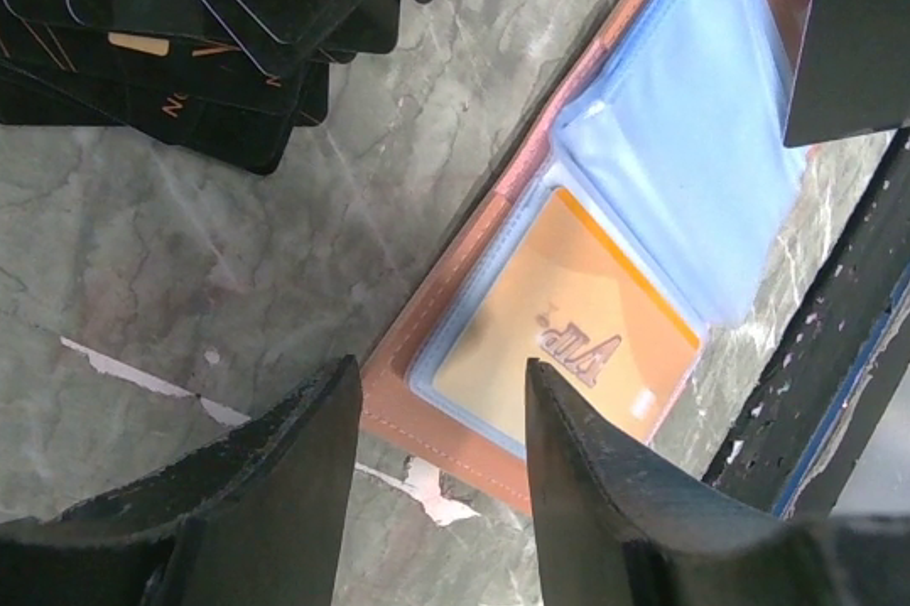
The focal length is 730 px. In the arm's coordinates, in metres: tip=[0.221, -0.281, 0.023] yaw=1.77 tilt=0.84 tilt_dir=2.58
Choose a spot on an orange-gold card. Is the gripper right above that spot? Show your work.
Orange-gold card: pixel (578, 313)
Going straight down, the gripper lands at: (416, 360)
Offset right in the picture ~ 0.047 m
Offset up in the picture ~ 0.001 m
Picture right, in the arm's axes = (cos(yaw), sin(yaw)) = (cos(1.77), sin(1.77)) = (-0.198, 0.980)
Picture up, in the arm's axes = (-sin(yaw), cos(yaw)) = (-0.980, -0.198)
Move = offset right * picture right + offset up * picture up = 0.047 * (-0.198, 0.980) + 0.001 * (-0.980, -0.198) = (-0.010, 0.046) m
New position = tip + move = (0.221, -0.281) + (-0.010, 0.046) = (0.211, -0.235) m
Distance to move = sqrt((-0.010)**2 + 0.046**2) = 0.047 m
Lined up (within 0.02 m)? 0.047 >= 0.02, so no
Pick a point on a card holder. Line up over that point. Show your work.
Card holder: pixel (667, 132)
Going straight down, the gripper lands at: (416, 360)
Offset right in the picture ~ 0.073 m
Offset up in the picture ~ 0.043 m
Picture right, in the arm's axes = (cos(yaw), sin(yaw)) = (cos(1.77), sin(1.77)) = (-0.198, 0.980)
Picture up, in the arm's axes = (-sin(yaw), cos(yaw)) = (-0.980, -0.198)
Move = offset right * picture right + offset up * picture up = 0.073 * (-0.198, 0.980) + 0.043 * (-0.980, -0.198) = (-0.057, 0.063) m
New position = tip + move = (0.221, -0.281) + (-0.057, 0.063) = (0.164, -0.218) m
Distance to move = sqrt((-0.057)**2 + 0.063**2) = 0.085 m
Lined up before the move (within 0.02 m)? 0.085 >= 0.02, so no
